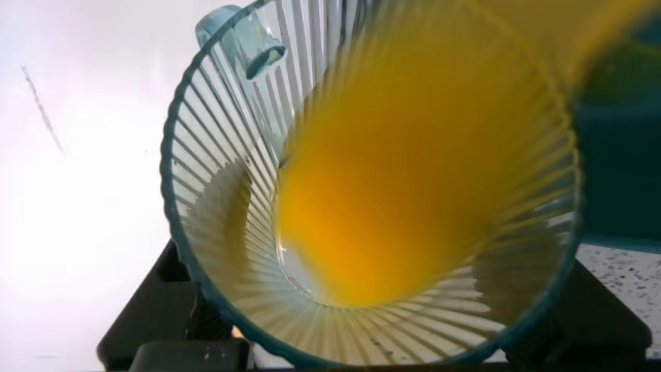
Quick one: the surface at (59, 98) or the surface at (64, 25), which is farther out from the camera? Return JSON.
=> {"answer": "surface at (59, 98)"}
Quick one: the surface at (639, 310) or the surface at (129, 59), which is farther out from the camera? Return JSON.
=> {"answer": "surface at (129, 59)"}
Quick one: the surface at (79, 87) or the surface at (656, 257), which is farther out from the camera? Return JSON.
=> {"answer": "surface at (79, 87)"}
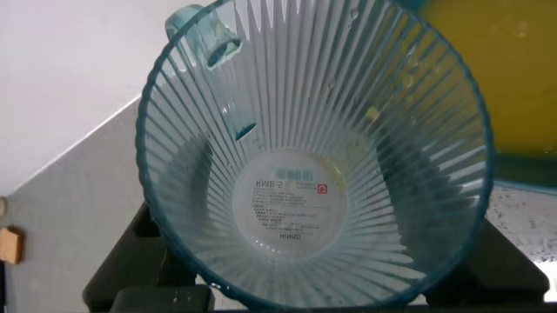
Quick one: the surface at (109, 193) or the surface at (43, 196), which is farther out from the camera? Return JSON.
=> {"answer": "surface at (43, 196)"}
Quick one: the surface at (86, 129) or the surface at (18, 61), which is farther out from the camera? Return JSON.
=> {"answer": "surface at (86, 129)"}
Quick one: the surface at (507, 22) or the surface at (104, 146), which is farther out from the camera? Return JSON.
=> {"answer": "surface at (104, 146)"}
